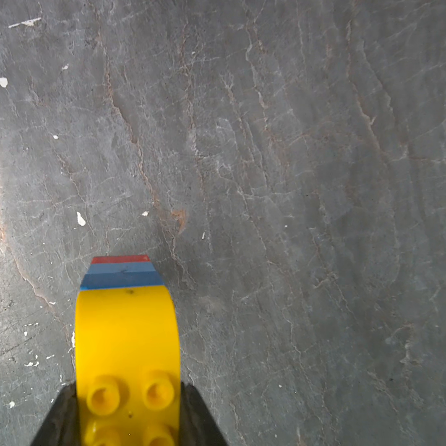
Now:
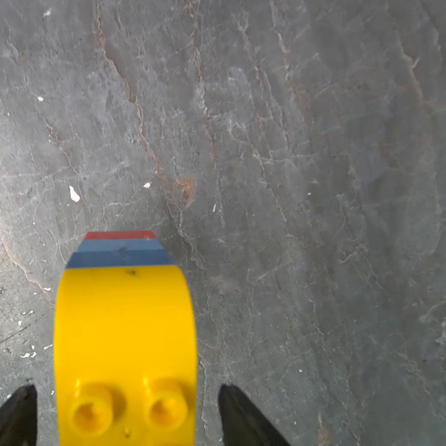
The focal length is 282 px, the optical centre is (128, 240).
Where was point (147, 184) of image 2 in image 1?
[145, 213]
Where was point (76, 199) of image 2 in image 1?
[83, 224]
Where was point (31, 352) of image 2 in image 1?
[34, 361]
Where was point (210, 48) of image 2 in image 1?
[201, 101]
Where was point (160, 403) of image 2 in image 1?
[153, 388]
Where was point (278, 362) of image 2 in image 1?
[260, 377]
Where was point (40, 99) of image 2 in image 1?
[55, 137]
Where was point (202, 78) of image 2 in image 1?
[194, 126]
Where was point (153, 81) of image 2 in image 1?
[152, 126]
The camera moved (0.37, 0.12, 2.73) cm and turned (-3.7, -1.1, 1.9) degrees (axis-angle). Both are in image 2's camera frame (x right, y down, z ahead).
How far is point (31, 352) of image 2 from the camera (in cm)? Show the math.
In image 1: (34, 361)
Lens distortion: small, but non-square pixels can throw off triangulation
Depth by eye: about 22.8 cm
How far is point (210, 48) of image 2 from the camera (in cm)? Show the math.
In image 1: (201, 101)
Lens distortion: small, but non-square pixels can throw off triangulation
Depth by eye: about 19.2 cm
